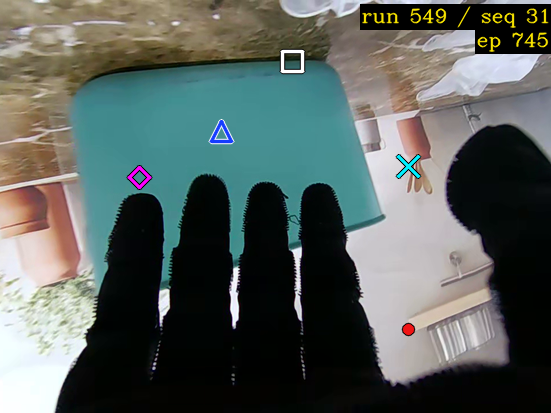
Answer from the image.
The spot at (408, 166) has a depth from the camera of 716 millimetres.
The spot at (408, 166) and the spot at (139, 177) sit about 649 millimetres from each other.
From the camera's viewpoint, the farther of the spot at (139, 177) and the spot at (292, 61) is the spot at (292, 61).
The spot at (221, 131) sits 224 millimetres from the camera.
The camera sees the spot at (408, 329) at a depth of 668 millimetres.
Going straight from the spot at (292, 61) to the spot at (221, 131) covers 94 millimetres.
